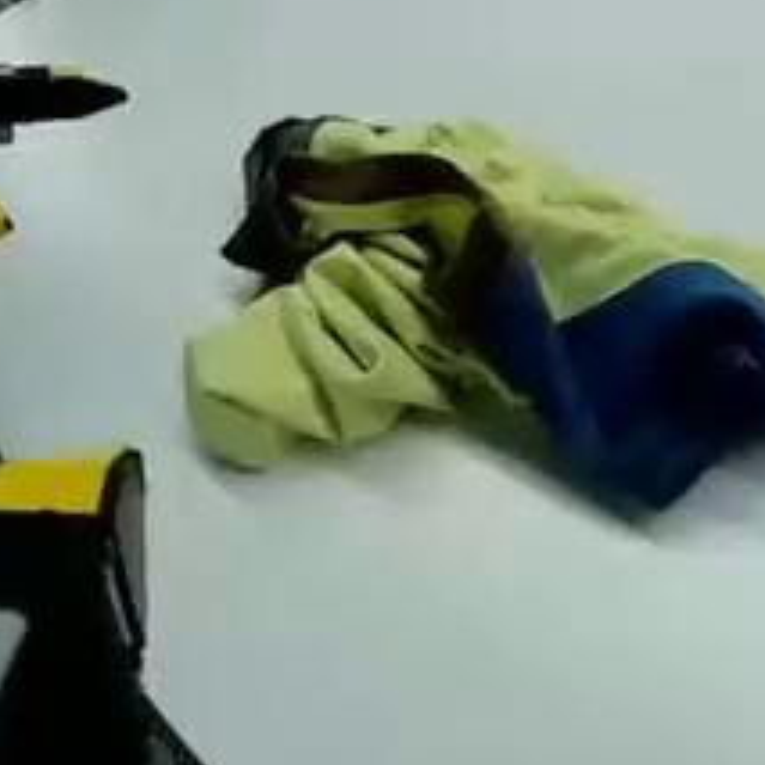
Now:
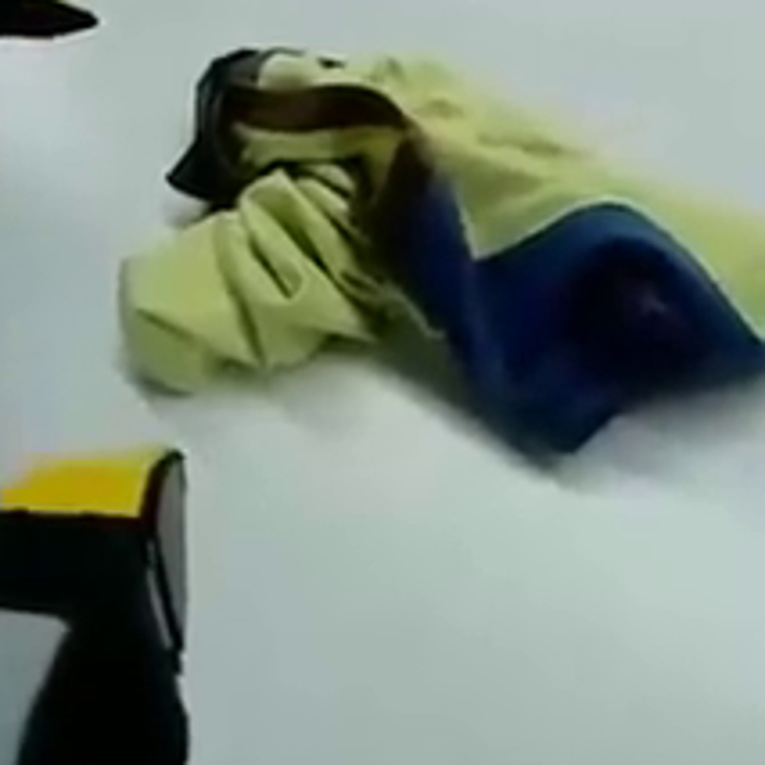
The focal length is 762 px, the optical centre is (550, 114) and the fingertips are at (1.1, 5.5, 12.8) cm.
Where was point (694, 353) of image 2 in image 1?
out of view
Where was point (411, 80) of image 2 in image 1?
[463, 143]
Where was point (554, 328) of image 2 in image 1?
[645, 389]
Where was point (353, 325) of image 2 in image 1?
[432, 395]
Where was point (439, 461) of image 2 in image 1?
[527, 524]
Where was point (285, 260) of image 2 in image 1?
[359, 334]
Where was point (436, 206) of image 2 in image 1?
[515, 274]
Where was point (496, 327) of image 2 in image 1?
[586, 391]
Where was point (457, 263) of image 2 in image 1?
[542, 330]
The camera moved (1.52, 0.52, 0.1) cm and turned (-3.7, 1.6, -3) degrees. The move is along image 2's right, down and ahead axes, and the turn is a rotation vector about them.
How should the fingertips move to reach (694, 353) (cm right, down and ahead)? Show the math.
Match in image 1: out of view, so can't triangulate
Depth ≈ 20.7 cm
Right of the camera ≈ 4.1 cm
Down from the camera ≈ 6.8 cm
Offset = (right, down, depth) − fingertips = (4.1, 6.8, 20.7) − (1.1, 5.5, 12.8) = (3.0, 1.3, 7.9) cm
Is that point where the fingertips would close? no
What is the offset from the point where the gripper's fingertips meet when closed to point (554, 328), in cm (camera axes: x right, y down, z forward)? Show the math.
Match in image 1: (645, 389)
Lens distortion: small
With the camera's turn undone = (645, 389) rotated by (3.7, -1.6, 3) degrees = (609, 338)
Disparity in x = 609 − 554 = 55 px
Pixels from centre = 609 − 550 = 59 px
Depth = (focal length × move right − pixels from centre × move ahead) / disparity = (762 × 1.52 − 59 × 0.1) / 55 = (1158.24 − 5.9) / 55 = 1152.34 / 55 = 21.0 cm
Right of the camera = (x − centre x) × depth / focal length = (554 − 550) × 21.0 / 762 = 0.1 cm
Down from the camera = (y − centre y) × depth / focal length = (328 − 114) × 21.0 / 762 = 5.9 cm
Offset = (right, down, depth) − fingertips = (0.1, 5.9, 21.0) − (1.1, 5.5, 12.8) = (-1.0, 0.4, 8.2) cm
Is that point where the fingertips would close? no
